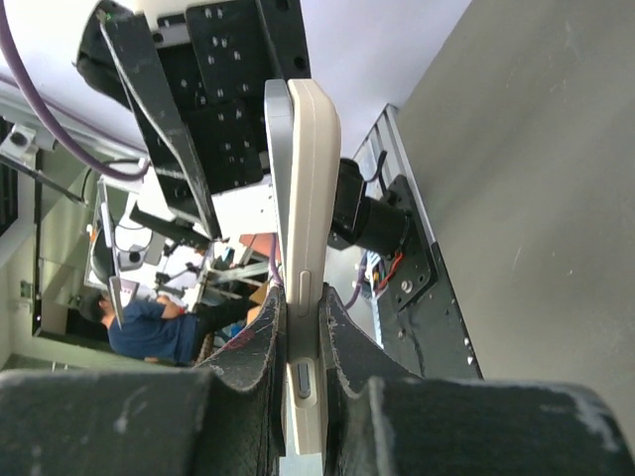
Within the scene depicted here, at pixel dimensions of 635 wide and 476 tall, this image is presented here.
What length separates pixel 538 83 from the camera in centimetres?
36.0

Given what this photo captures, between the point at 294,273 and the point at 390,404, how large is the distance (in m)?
0.087

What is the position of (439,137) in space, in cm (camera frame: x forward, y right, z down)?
(49.8, 15.6, -13.3)

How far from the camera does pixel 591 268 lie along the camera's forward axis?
25.6 centimetres

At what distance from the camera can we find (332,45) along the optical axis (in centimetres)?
61.6

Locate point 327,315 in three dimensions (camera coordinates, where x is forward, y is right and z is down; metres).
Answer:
(0.111, 0.003, 0.021)

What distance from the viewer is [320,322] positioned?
10.8 cm

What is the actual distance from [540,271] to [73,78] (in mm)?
752

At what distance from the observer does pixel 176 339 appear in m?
2.740

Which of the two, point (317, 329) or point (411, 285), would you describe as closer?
point (317, 329)

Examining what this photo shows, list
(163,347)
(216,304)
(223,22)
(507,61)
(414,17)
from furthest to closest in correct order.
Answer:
(216,304), (163,347), (414,17), (507,61), (223,22)

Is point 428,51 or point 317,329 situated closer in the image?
point 317,329

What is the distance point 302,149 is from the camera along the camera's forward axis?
0.100m

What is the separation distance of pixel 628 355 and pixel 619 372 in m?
0.011

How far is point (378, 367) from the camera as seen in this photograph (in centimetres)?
7.6

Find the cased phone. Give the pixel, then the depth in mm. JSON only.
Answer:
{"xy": [309, 178], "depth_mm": 103}

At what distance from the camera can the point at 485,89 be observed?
1.426ft

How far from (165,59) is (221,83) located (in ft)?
0.102
